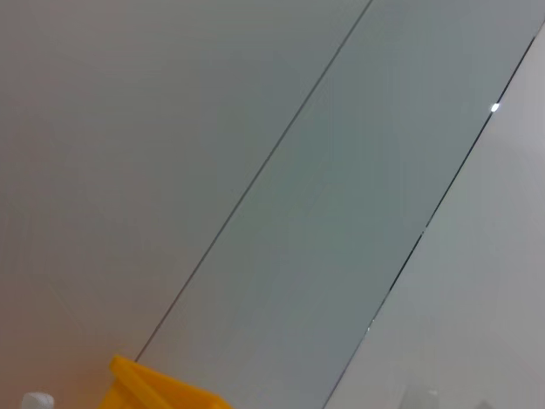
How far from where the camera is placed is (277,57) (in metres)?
0.51

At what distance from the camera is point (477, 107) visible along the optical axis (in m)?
0.87

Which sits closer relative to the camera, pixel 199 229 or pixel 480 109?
pixel 199 229

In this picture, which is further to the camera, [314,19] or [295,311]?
[295,311]

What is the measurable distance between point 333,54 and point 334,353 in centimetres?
44.2

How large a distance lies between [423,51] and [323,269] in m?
0.31

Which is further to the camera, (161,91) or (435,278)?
(435,278)

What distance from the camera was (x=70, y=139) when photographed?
0.39 metres

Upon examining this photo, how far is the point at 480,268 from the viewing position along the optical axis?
81.6cm

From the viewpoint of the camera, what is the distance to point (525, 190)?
0.84 m

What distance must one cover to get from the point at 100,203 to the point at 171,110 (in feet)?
0.31

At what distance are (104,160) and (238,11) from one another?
0.17 m

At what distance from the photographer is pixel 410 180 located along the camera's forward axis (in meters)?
0.78

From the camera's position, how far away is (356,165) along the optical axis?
0.67 meters

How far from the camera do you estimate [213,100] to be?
46.8 cm

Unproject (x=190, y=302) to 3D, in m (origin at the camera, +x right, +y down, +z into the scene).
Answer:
(-0.081, 0.097, 0.527)

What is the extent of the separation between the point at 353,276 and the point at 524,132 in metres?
0.39

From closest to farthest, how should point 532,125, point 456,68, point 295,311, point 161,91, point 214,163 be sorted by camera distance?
point 161,91 < point 214,163 < point 295,311 < point 456,68 < point 532,125

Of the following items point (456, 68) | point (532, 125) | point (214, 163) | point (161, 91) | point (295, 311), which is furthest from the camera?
point (532, 125)

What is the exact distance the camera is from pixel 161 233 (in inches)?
18.63

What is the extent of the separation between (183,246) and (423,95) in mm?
417

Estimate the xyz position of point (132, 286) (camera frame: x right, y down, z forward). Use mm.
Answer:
(-123, 72, 468)

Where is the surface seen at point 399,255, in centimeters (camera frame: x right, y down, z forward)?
(20.2, 8.2, 84.6)
